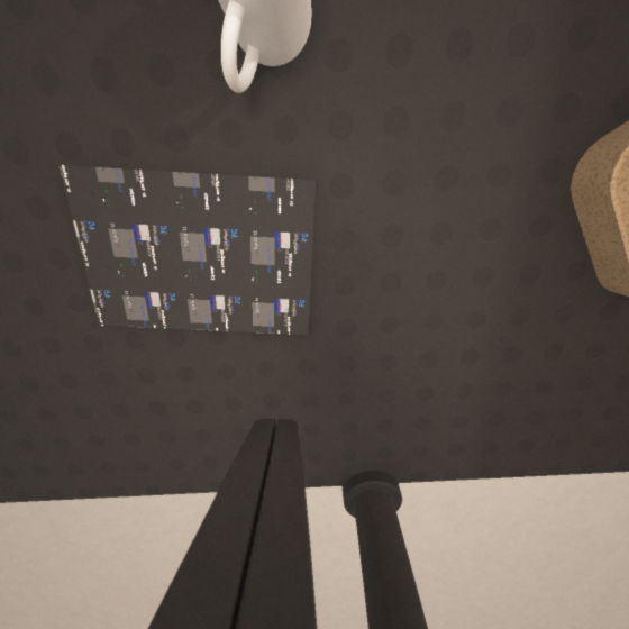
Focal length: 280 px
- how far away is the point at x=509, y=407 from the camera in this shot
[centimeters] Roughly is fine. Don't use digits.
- Thirty-eight centimetres.
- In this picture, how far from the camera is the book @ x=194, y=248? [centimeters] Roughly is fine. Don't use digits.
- Twenty-nine centimetres.
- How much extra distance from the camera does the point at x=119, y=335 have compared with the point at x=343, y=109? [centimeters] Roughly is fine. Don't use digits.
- Eight centimetres.
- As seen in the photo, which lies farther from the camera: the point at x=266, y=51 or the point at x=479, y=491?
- The point at x=479, y=491.
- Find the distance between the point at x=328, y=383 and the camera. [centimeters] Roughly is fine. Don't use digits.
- Thirty-seven centimetres.
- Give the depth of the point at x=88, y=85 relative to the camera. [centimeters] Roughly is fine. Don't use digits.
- Twenty-five centimetres.
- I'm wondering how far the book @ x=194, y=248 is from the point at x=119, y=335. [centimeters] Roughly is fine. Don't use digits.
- Sixteen centimetres.
